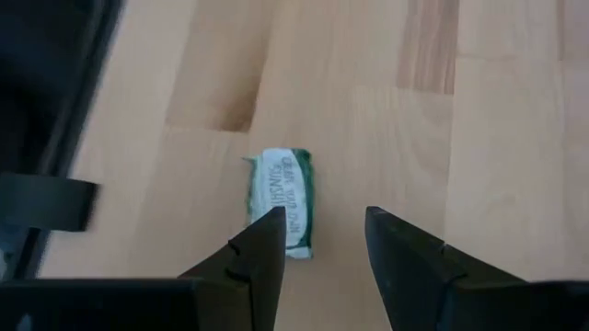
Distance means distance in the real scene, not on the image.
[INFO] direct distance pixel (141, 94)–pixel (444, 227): 6.7 inches
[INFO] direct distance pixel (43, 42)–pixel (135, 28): 2.3 inches
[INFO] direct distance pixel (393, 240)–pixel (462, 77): 4.2 inches
